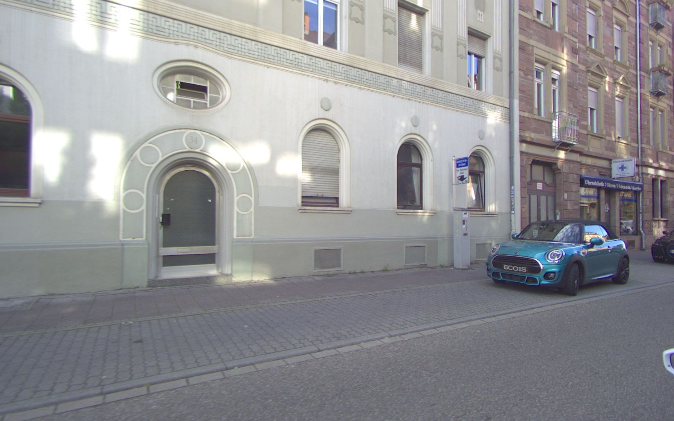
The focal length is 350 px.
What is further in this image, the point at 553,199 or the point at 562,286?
the point at 553,199

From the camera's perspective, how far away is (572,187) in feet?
47.4

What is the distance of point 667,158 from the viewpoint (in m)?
19.7

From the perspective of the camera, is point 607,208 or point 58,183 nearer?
point 58,183

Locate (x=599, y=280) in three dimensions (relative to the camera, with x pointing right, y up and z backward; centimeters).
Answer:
(613, -156, -830)

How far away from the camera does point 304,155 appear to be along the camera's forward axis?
8853 mm

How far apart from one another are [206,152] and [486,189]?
30.1 ft

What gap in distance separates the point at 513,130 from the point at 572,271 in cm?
718

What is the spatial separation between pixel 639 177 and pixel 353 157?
55.6 feet

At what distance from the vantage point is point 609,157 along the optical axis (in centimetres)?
1614

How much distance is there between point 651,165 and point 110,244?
23712 millimetres

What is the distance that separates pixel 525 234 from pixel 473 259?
441 cm

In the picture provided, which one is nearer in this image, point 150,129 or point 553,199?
point 150,129

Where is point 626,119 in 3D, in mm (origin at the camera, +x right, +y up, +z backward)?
(14253, 4310, -17488)

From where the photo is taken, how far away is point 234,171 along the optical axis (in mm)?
7603

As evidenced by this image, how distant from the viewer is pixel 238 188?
7.68m

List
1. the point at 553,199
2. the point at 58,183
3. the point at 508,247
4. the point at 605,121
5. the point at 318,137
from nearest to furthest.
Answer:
the point at 58,183, the point at 508,247, the point at 318,137, the point at 553,199, the point at 605,121

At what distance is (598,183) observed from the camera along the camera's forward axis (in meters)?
15.6

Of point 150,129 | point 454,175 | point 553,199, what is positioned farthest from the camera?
point 553,199

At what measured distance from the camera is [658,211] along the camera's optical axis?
63.2 feet

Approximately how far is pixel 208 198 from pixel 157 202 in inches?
39.1

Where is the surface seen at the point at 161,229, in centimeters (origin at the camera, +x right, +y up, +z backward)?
(-356, -37, -720)

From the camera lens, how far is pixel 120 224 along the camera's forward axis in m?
6.55
